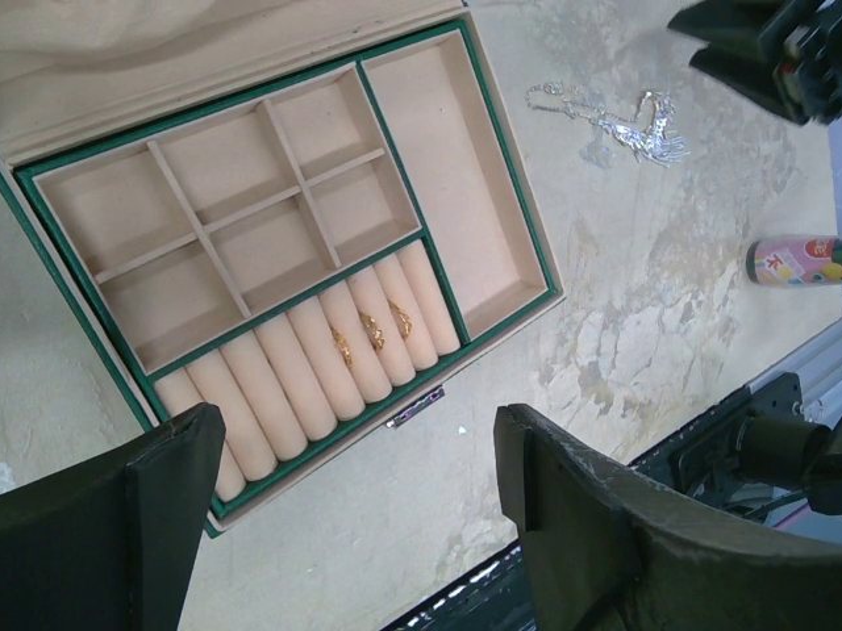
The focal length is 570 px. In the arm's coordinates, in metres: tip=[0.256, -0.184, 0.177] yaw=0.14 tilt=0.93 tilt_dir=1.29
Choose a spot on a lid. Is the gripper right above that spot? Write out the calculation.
Lid: at (74, 69)
Going straight down, the gripper lands at: (251, 375)
Error right in the picture: about -0.068 m
Error up in the picture: about 0.108 m
Picture right, in the arm's axes = (cos(yaw), sin(yaw)) = (cos(0.14), sin(0.14)) = (0.990, 0.140)
Picture up, in the arm's axes = (-sin(yaw), cos(yaw)) = (-0.140, 0.990)
Move = error right * picture right + error up * picture up = -0.068 * (0.990, 0.140) + 0.108 * (-0.140, 0.990) = (-0.082, 0.097) m
Target = tip + move = (0.256, -0.184) + (-0.082, 0.097) = (0.174, -0.087) m
Length of the move = sqrt((-0.082)^2 + 0.097^2) = 0.127 m
Lined up (within 0.02 m)? 0.127 >= 0.02, so no
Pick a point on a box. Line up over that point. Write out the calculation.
Box: at (245, 154)
Going straight down, the gripper lands at: (251, 375)
Error right in the picture: about -0.001 m
Error up in the picture: about 0.097 m
Picture right, in the arm's axes = (cos(yaw), sin(yaw)) = (cos(0.14), sin(0.14)) = (0.990, 0.140)
Picture up, in the arm's axes = (-sin(yaw), cos(yaw)) = (-0.140, 0.990)
Move = error right * picture right + error up * picture up = -0.001 * (0.990, 0.140) + 0.097 * (-0.140, 0.990) = (-0.015, 0.096) m
Target = tip + move = (0.256, -0.184) + (-0.015, 0.096) = (0.241, -0.088) m
Length of the move = sqrt((-0.015)^2 + 0.096^2) = 0.097 m
Lined up to begin with (within 0.02 m)? 0.097 >= 0.02, so no
